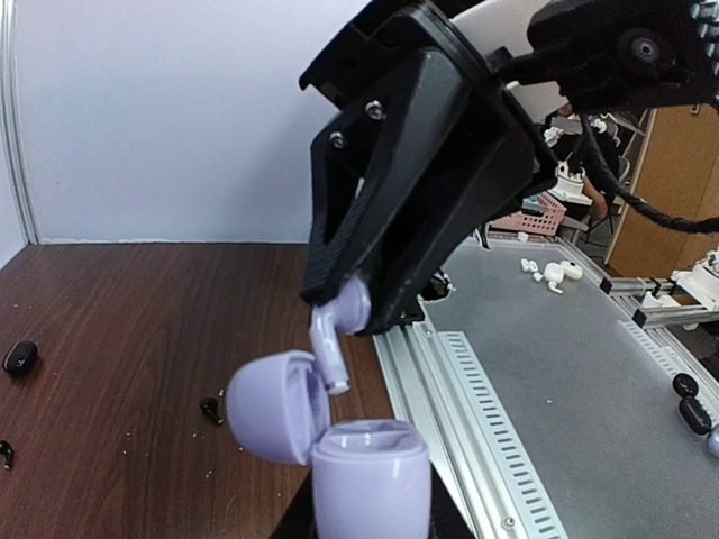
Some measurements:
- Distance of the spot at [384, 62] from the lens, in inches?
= 4.4
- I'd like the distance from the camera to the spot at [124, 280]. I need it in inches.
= 20.7
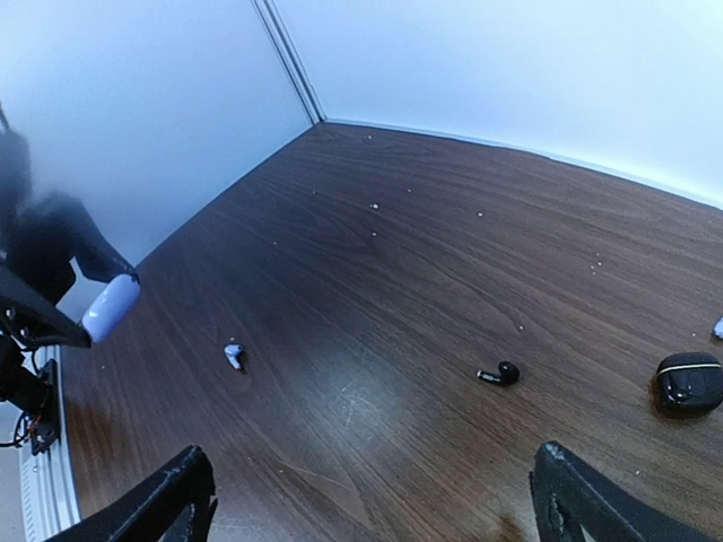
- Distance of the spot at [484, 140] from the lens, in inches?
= 20.4
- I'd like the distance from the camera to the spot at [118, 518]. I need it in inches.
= 2.1
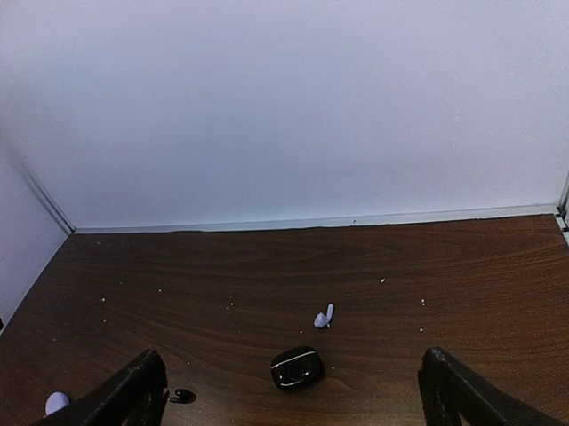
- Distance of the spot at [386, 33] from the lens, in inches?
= 11.1
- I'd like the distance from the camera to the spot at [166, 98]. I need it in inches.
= 15.9
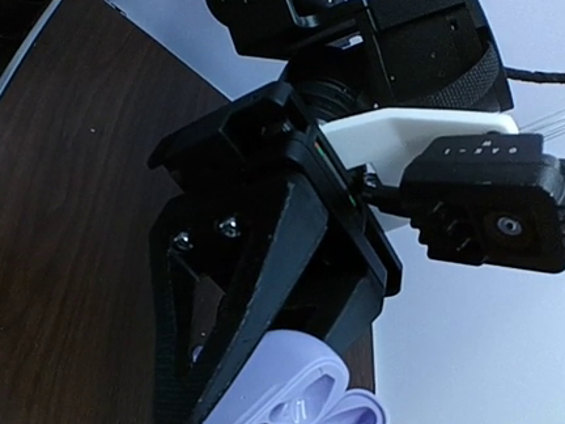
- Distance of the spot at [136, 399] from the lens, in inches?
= 14.2
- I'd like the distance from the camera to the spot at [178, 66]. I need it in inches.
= 23.0
